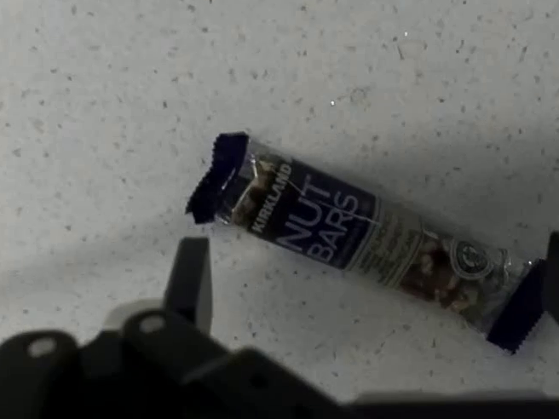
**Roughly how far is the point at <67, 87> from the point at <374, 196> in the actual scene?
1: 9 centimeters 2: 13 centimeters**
2

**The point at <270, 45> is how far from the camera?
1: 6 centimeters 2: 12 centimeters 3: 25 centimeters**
3

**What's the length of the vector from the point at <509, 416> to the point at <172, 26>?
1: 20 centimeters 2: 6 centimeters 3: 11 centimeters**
1

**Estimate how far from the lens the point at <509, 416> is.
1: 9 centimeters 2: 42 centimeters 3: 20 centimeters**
1

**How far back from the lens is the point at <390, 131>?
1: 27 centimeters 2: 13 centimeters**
1

